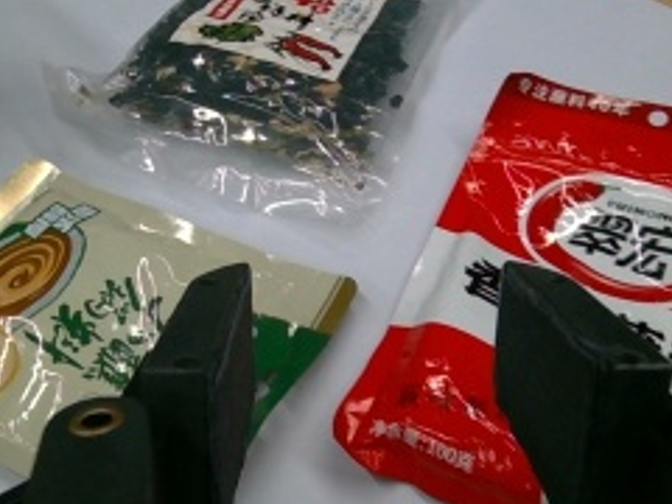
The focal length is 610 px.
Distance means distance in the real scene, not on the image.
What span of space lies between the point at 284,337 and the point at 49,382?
9.4 centimetres

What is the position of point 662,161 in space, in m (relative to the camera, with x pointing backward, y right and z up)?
(-0.286, 0.151, 0.042)

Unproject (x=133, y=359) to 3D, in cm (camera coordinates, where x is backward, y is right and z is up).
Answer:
(-24.3, -8.2, -4.4)

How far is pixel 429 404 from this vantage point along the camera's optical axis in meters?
0.211

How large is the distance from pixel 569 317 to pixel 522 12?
39.4cm

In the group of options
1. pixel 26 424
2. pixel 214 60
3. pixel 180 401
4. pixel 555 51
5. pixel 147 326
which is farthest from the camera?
pixel 555 51

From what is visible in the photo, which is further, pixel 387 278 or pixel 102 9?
pixel 102 9

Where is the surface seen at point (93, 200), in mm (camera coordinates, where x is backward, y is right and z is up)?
(-298, -119, 25)

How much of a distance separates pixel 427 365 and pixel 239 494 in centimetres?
8.1

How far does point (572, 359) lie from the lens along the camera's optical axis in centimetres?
7.4

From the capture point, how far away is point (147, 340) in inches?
9.85

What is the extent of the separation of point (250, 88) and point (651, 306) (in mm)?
219

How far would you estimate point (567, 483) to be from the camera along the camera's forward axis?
0.075 m

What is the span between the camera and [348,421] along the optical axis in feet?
0.707

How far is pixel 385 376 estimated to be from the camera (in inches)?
9.07

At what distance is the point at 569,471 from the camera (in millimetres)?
75

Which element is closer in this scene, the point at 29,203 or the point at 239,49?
the point at 29,203

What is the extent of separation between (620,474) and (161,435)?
5.4cm

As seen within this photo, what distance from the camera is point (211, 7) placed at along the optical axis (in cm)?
37.5

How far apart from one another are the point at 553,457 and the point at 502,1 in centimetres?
41.4

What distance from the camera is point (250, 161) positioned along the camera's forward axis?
306 mm

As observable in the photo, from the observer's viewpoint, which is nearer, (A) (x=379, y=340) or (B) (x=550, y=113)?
(A) (x=379, y=340)

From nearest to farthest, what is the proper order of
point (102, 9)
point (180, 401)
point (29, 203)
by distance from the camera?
point (180, 401) → point (29, 203) → point (102, 9)
